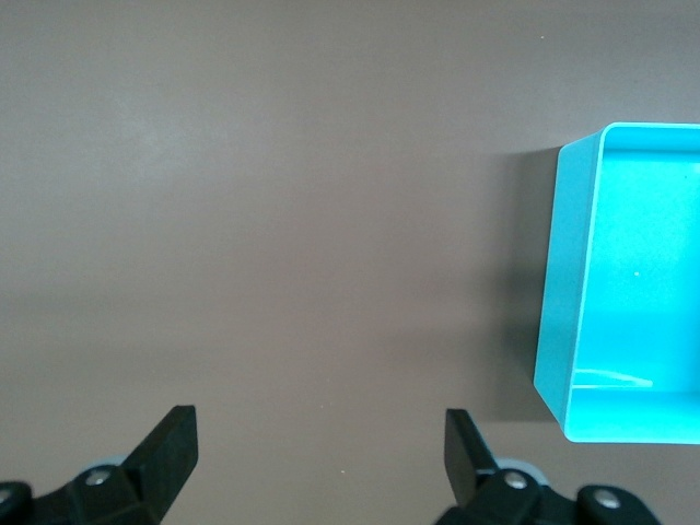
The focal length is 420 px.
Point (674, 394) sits 525 millimetres from the camera.
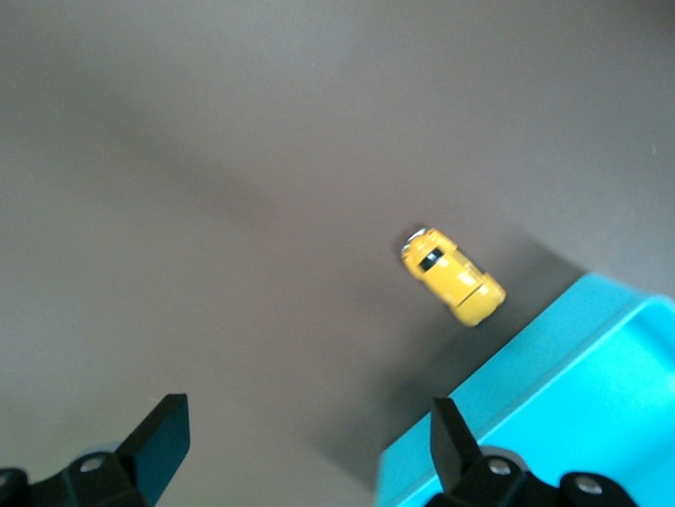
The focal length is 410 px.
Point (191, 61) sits 382 millimetres from the camera.
